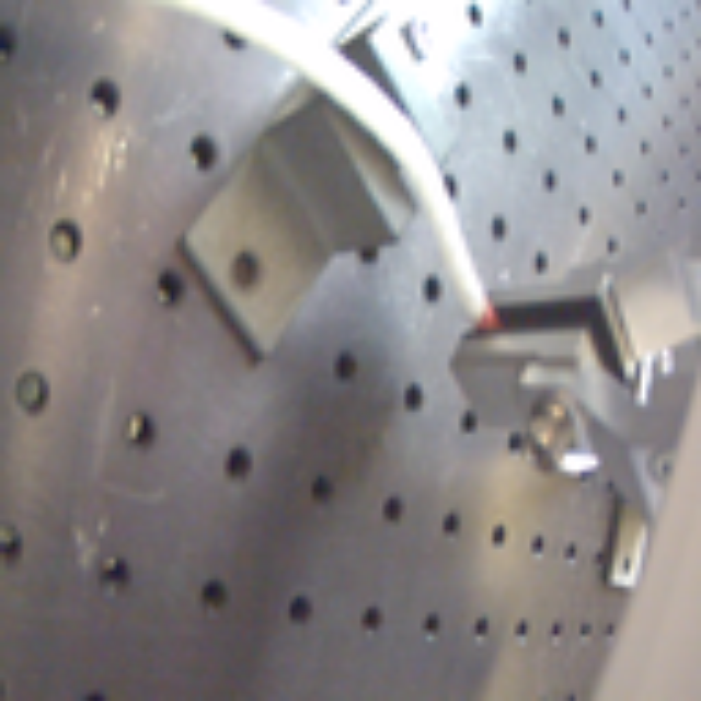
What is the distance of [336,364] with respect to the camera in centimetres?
16.0

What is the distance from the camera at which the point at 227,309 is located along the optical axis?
0.422ft

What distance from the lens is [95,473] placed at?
0.371ft

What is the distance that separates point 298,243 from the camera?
0.449 ft

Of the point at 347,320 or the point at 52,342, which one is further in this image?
the point at 347,320

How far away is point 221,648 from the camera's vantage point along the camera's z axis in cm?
13.1

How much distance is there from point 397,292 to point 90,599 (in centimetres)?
10.0

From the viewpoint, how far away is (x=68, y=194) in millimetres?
108

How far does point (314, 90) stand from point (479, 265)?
0.267 ft

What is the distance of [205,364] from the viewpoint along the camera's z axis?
0.420 feet

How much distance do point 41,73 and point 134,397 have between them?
0.184 feet

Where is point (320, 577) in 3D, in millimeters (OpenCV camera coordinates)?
(-9, 44, 148)

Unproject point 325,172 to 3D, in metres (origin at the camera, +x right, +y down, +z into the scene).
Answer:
(-0.007, -0.030, 0.125)

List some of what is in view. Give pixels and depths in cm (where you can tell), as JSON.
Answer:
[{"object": "cable", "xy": [413, 172]}, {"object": "fixture", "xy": [292, 205], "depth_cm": 13.6}]

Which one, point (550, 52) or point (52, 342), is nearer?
point (52, 342)

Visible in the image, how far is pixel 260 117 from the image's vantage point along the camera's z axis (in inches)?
5.27

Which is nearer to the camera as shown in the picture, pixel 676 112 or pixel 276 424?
pixel 276 424

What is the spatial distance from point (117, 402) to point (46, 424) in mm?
16
